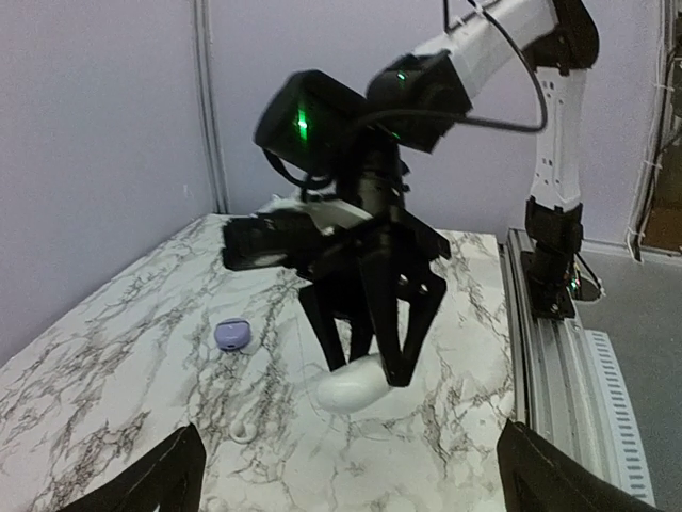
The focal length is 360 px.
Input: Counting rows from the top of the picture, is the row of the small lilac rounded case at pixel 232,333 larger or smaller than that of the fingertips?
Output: Smaller.
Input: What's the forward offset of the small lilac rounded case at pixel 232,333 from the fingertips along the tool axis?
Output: 29.5 centimeters.
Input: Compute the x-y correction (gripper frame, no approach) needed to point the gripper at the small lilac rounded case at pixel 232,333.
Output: 14.7 centimeters left, 17.4 centimeters down.
